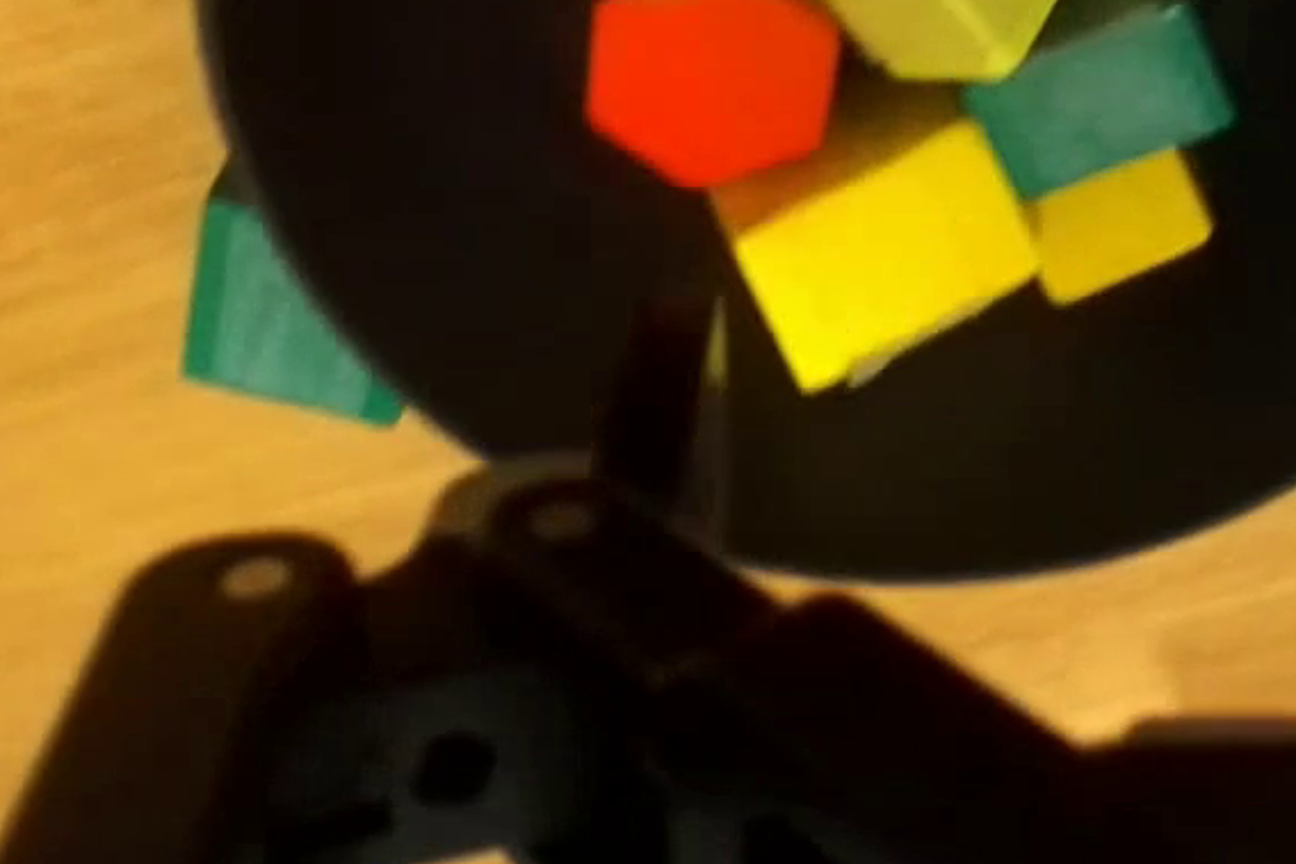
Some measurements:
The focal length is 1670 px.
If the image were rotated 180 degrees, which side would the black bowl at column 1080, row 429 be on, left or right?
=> Left
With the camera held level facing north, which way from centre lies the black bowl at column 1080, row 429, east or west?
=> East
